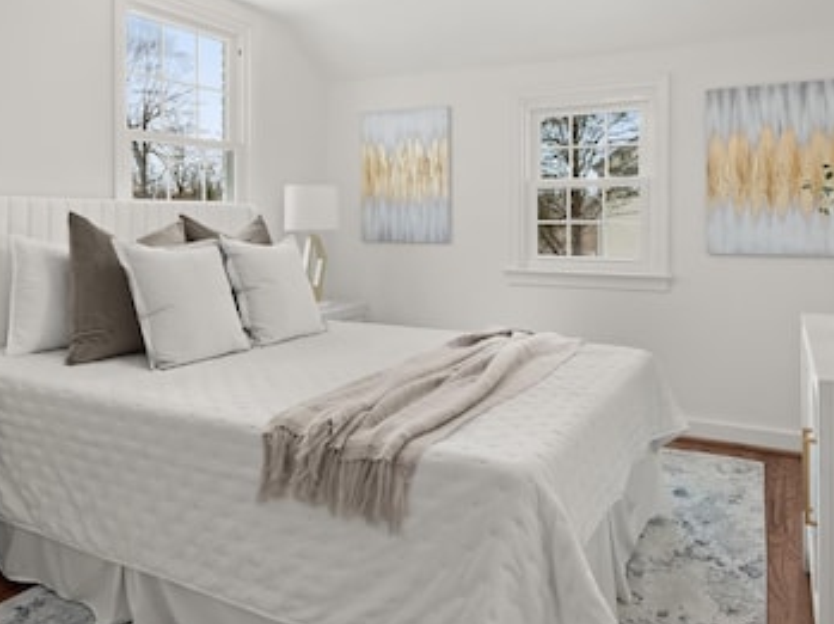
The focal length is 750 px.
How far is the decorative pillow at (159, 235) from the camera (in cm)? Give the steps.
Opposite edges: (138, 243), (182, 221)
Actual span: about 21.1 cm
Span in the image = sqrt((182 - 138)^2 + (243 - 221)^2) = 49 px
Depth = focal length * actual span / span in the image = 750 * 21.1 / 49 = 323.0 cm
